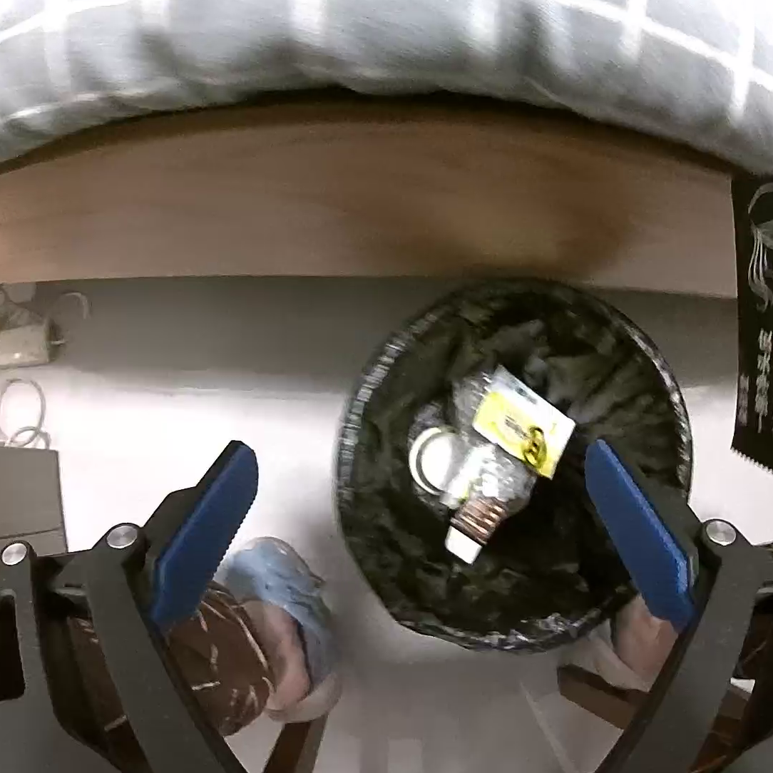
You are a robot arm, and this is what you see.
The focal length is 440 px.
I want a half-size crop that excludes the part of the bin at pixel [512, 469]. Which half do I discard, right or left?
right
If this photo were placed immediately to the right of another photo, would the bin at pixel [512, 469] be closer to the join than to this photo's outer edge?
no
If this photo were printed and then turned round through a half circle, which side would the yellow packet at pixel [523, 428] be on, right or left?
left
